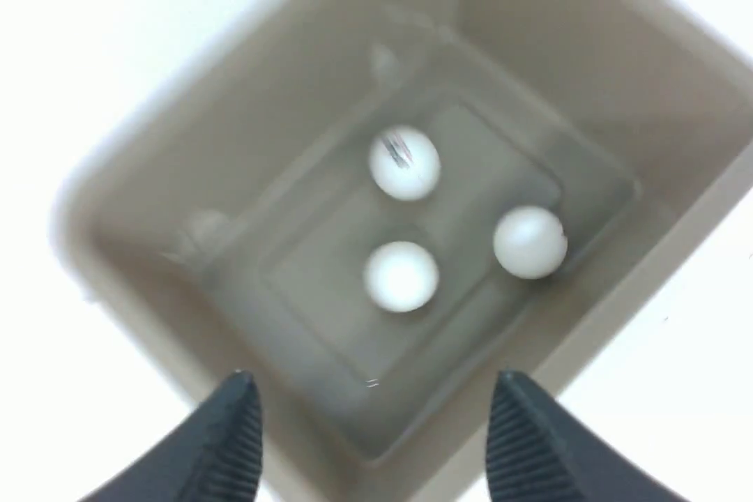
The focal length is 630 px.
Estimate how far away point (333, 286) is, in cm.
36.4
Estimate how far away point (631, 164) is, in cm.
36.8
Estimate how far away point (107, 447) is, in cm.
35.8
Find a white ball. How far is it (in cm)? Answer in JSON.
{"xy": [530, 238], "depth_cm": 32.8}
